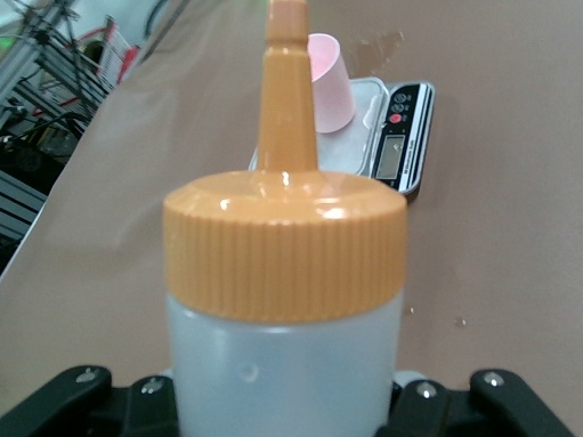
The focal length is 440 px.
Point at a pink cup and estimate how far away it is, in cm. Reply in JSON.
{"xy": [334, 107], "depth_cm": 45.5}
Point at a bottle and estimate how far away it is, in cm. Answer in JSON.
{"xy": [284, 252], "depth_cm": 7.0}
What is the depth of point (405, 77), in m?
0.539
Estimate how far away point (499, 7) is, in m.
0.540
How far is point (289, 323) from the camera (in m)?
0.072
